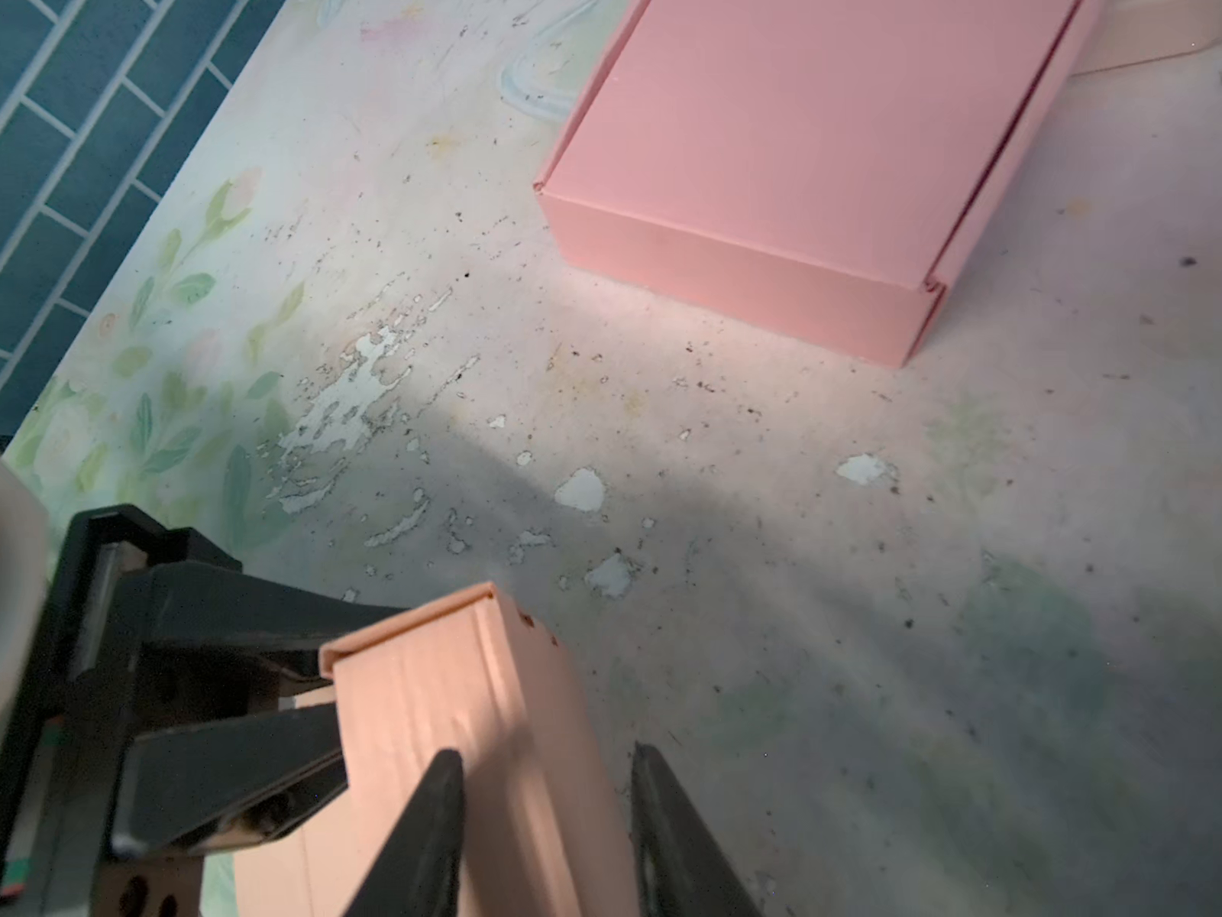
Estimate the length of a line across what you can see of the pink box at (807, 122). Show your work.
Physical size ≈ 15.5 cm
Endpoints: (604, 55), (1004, 187)
Size in the image = √((1004 - 604)² + (187 - 55)²) = 421 px
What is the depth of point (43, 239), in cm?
45.7
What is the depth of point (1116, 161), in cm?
17.2
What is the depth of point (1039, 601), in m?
0.150
